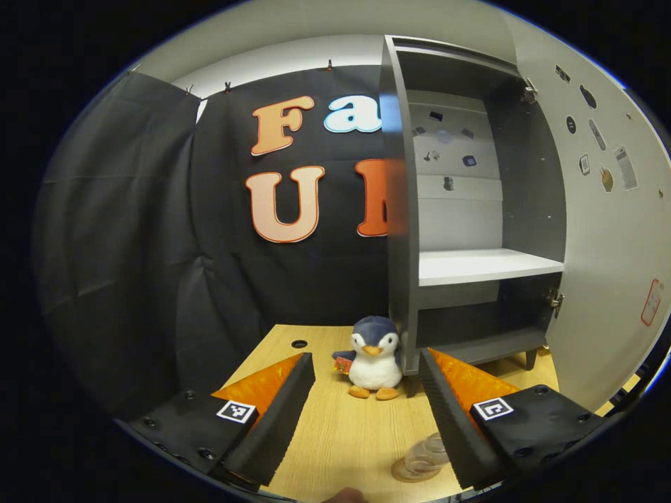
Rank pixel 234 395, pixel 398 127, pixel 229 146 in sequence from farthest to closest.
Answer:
pixel 229 146 > pixel 398 127 > pixel 234 395

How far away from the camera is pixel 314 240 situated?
2.708 ft

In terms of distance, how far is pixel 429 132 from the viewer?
0.559m

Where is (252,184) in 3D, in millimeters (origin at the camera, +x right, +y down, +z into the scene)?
(-339, -302, 828)

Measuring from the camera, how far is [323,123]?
77.0cm

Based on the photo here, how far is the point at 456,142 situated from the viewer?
0.548m

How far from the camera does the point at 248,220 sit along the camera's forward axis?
869 mm

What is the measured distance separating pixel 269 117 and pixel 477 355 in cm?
115.9

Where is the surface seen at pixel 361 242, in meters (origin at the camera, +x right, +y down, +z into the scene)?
(0.092, -0.038, 0.797)

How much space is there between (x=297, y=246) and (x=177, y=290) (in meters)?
0.532

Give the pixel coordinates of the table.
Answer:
[337,433]

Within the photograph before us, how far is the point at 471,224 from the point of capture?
0.575 metres

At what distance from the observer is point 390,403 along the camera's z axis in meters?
0.405

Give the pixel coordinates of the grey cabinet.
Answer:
(400, 209)

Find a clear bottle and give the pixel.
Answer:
[426, 455]

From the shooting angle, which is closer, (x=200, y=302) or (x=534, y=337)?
(x=534, y=337)

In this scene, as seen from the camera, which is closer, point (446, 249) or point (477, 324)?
point (477, 324)

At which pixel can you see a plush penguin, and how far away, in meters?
(375, 356), 0.425 meters

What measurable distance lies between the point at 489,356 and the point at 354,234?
24.06 inches

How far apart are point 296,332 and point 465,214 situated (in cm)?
75.6

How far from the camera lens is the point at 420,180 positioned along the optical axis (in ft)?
1.890
